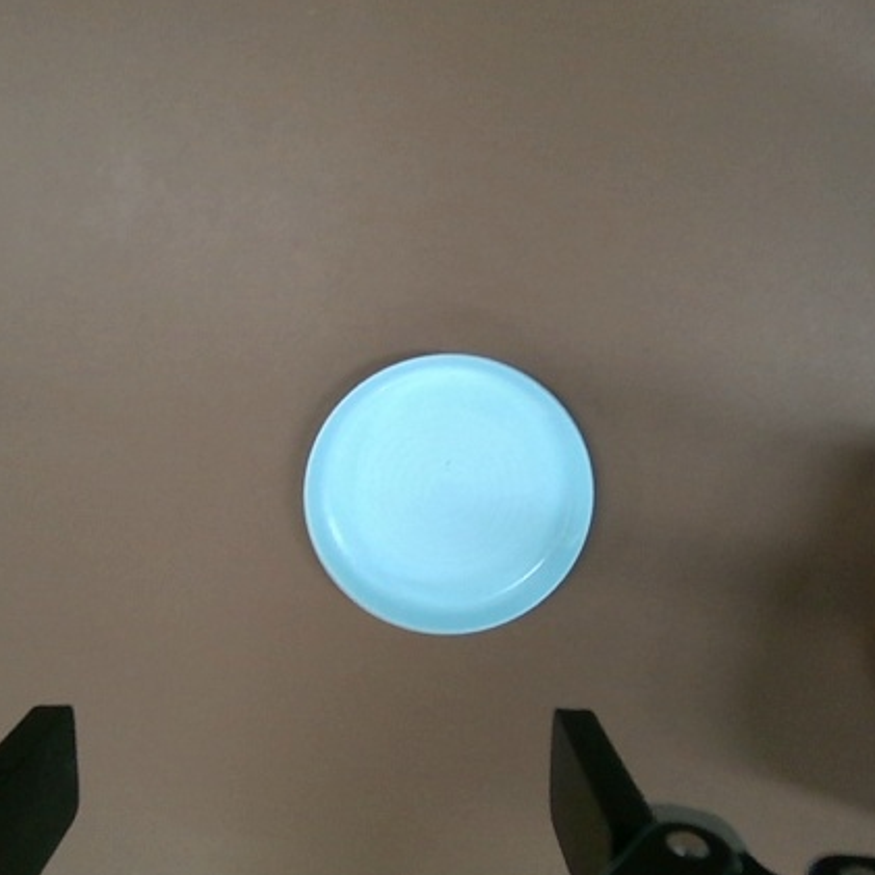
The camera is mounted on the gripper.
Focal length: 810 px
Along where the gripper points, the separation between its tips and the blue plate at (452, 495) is 37.3 cm.
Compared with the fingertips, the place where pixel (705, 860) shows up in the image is lower.
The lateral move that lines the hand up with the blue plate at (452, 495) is 6.8 cm right.
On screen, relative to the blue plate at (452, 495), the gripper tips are lower.
